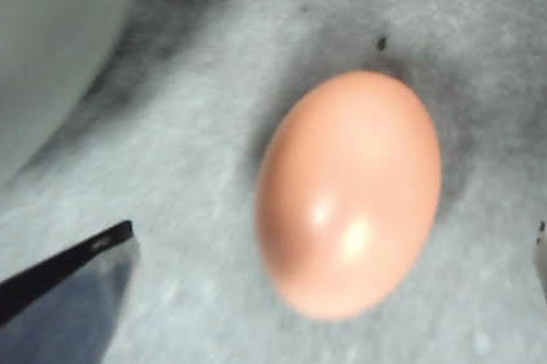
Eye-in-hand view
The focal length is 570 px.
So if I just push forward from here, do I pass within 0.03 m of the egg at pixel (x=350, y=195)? yes
